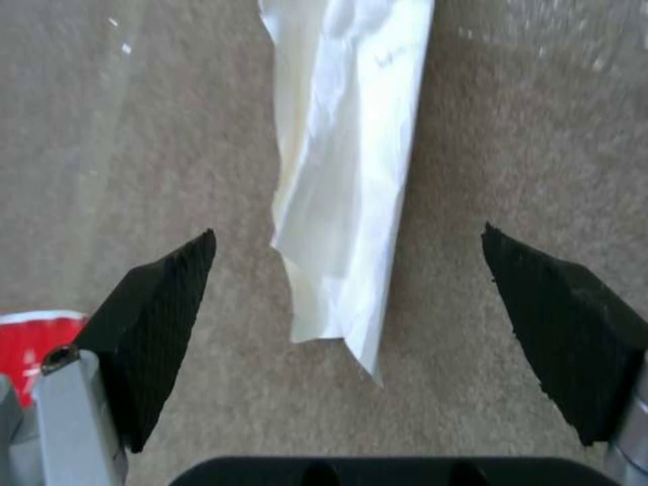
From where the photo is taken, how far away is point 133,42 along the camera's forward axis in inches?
11.59

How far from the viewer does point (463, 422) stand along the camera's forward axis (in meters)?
0.176

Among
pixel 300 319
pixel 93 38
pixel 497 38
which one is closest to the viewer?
pixel 497 38

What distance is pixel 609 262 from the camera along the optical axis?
0.152m

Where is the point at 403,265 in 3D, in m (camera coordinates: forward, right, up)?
(0.191, 0.045, -0.010)

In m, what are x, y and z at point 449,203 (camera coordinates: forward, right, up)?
(0.181, 0.068, 0.016)

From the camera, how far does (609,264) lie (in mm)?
152

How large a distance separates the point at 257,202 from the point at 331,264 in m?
0.075

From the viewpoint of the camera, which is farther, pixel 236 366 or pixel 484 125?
pixel 236 366

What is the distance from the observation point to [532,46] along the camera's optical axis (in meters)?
0.166

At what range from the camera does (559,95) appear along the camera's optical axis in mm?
161

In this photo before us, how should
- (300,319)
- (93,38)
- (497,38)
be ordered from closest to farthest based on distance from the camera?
(497,38)
(300,319)
(93,38)

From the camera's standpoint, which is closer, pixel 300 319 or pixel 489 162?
pixel 489 162

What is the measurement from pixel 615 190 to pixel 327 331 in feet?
0.504

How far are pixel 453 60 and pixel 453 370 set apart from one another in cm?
12.8

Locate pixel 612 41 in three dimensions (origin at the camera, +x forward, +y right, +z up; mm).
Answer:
(153, 134, 70)

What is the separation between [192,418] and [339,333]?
141mm

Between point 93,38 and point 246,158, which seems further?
point 93,38

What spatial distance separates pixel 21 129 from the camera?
0.371m

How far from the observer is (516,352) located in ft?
0.545

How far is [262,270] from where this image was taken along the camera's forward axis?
23.1cm

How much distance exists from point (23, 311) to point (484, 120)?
1.537ft

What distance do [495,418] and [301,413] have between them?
115 mm
